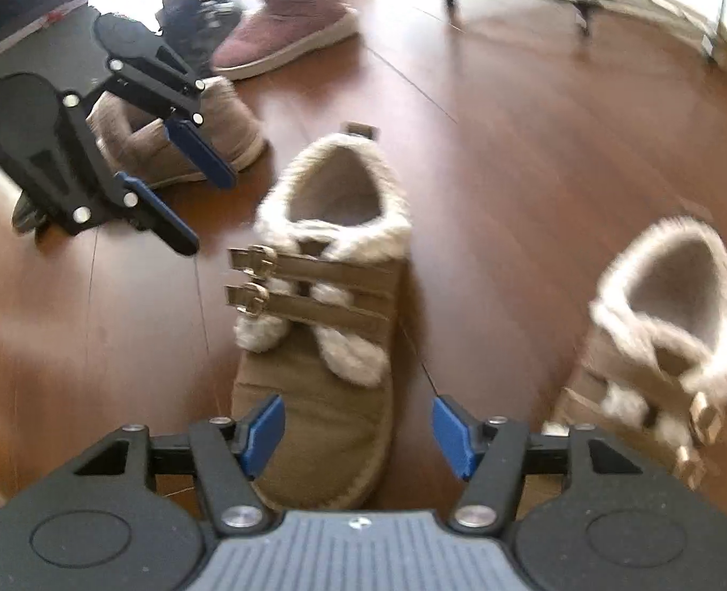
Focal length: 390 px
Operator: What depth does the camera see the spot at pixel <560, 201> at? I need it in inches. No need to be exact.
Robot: From where the picture was taken, the spot at pixel <560, 201> is about 11in away.
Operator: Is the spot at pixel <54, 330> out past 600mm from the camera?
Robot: no
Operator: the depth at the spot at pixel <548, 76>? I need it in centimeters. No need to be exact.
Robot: The range from the camera to the spot at pixel <548, 76> is 40cm.
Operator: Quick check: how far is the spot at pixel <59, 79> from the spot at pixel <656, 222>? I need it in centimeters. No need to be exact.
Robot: Measured in 3D, the distance from the spot at pixel <59, 79> to the spot at pixel <656, 222> is 42cm.
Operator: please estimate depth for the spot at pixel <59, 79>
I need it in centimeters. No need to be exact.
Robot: From the viewpoint of this photo, the spot at pixel <59, 79> is 14cm away.
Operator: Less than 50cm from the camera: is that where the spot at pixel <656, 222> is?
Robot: yes
